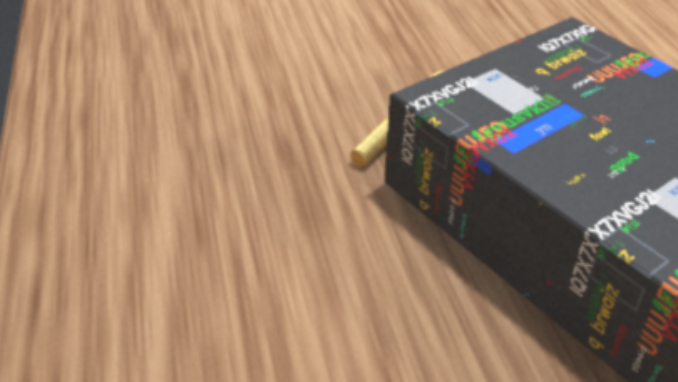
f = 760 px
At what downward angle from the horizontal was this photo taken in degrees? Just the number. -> 41
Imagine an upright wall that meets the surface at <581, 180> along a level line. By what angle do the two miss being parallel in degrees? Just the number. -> 90
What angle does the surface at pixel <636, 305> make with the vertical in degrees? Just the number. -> 0
